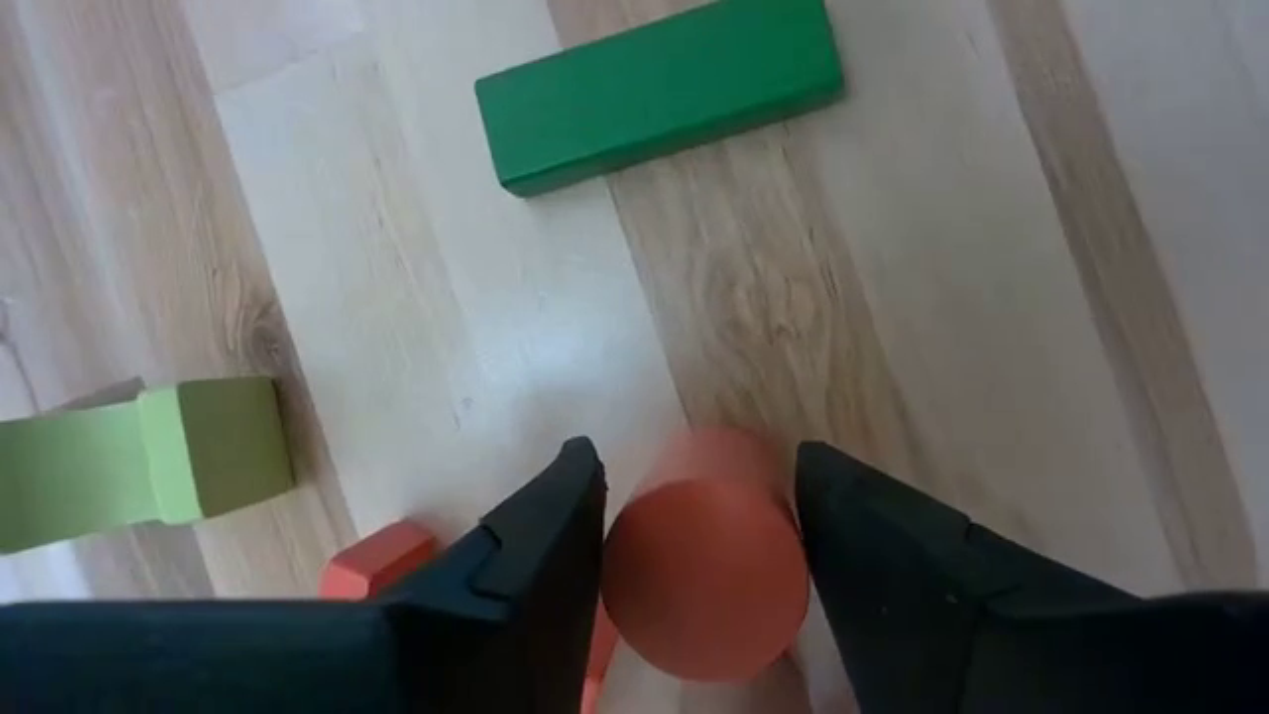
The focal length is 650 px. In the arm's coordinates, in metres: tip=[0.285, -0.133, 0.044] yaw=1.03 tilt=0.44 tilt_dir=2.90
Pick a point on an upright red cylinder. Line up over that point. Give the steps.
Upright red cylinder: at (704, 566)
Spot straight below the gripper: (700, 475)
Gap right in the picture ≈ 0.002 m
Gap up in the picture ≈ -0.011 m
Picture right, in the arm's axes = (cos(yaw), sin(yaw)) = (cos(1.03), sin(1.03)) = (0.515, 0.857)
Picture up, in the arm's axes = (-sin(yaw), cos(yaw)) = (-0.857, 0.515)
Move = gap right · picture right + gap up · picture up = 0.002 · (0.515, 0.857) + (-0.011) · (-0.857, 0.515) = (0.010, -0.004) m
Target = tip + move = (0.285, -0.133) + (0.010, -0.004) = (0.295, -0.137) m
Distance to move = √(0.010² + (-0.004)²) = 0.011 m
Lined up already (within 0.02 m)? 0.011 < 0.02, so yes
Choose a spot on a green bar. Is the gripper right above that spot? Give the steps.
Green bar: at (659, 90)
Spot straight below the gripper: (700, 475)
Gap right in the picture ≈ -0.008 m
Gap up in the picture ≈ 0.077 m
Picture right, in the arm's axes = (cos(yaw), sin(yaw)) = (cos(1.03), sin(1.03)) = (0.515, 0.857)
Picture up, in the arm's axes = (-sin(yaw), cos(yaw)) = (-0.857, 0.515)
Move = gap right · picture right + gap up · picture up = -0.008 · (0.515, 0.857) + 0.077 · (-0.857, 0.515) = (-0.070, 0.033) m
Target = tip + move = (0.285, -0.133) + (-0.070, 0.033) = (0.215, -0.100) m
Distance to move = √((-0.070)² + 0.033²) = 0.077 m
Lined up (within 0.02 m)? 0.077 ≥ 0.02, so no
